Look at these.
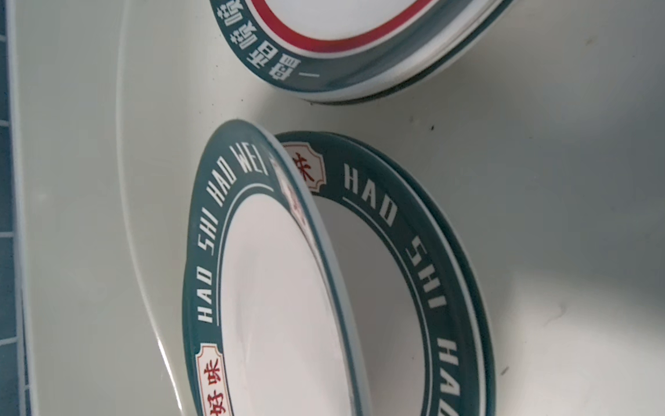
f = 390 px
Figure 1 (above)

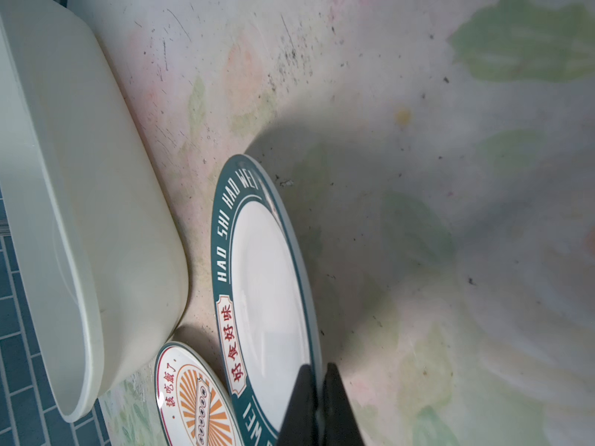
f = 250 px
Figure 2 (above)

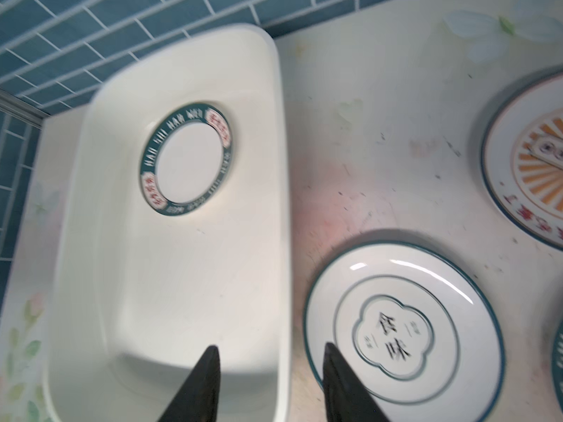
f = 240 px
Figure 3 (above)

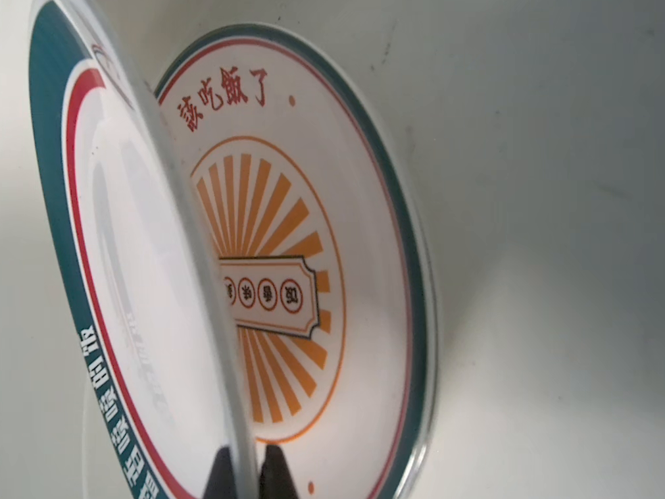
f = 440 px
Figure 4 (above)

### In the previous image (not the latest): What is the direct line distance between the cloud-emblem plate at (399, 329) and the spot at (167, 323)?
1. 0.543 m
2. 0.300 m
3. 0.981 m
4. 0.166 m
2

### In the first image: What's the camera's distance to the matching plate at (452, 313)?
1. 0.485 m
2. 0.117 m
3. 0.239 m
2

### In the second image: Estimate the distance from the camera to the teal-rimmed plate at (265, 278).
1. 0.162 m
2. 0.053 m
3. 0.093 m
1

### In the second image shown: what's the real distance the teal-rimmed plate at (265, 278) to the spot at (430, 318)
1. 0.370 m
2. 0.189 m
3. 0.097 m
3

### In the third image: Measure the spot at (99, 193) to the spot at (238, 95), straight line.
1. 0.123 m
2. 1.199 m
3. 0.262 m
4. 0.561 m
3

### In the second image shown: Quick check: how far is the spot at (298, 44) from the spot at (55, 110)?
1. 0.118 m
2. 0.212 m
2

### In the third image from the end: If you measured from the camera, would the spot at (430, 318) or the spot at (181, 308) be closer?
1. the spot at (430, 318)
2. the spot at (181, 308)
1

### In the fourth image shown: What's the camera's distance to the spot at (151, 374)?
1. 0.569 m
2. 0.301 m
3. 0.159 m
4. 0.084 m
3

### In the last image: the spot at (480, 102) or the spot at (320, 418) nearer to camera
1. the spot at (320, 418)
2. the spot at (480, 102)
2

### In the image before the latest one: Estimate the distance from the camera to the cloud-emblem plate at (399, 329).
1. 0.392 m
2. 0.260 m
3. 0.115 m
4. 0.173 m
2

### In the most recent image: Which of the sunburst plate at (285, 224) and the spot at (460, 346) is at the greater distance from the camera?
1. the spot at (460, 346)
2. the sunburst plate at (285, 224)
2

